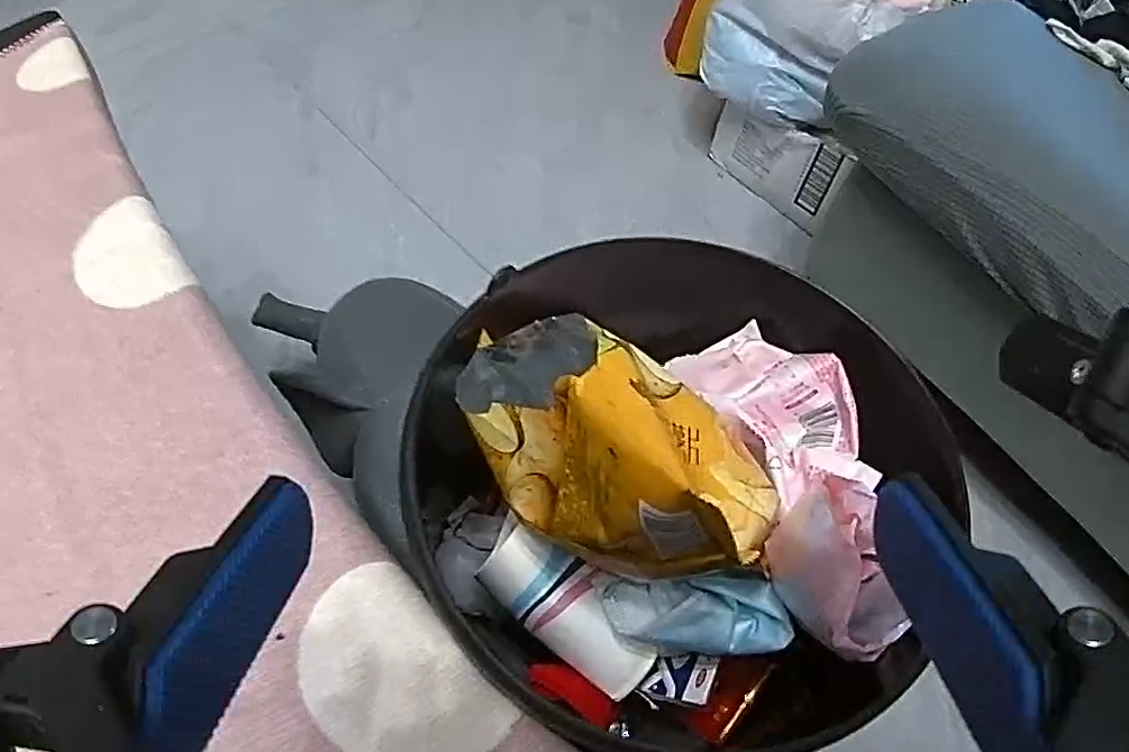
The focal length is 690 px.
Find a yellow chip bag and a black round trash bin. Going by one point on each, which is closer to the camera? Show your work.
Yellow chip bag: pixel (607, 456), depth: about 20.7 cm
Black round trash bin: pixel (675, 299), depth: about 33.0 cm
Comparison: 20.7 < 33.0
Closer: yellow chip bag
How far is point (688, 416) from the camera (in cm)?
24.7
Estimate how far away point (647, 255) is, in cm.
30.9
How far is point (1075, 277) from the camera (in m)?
0.496
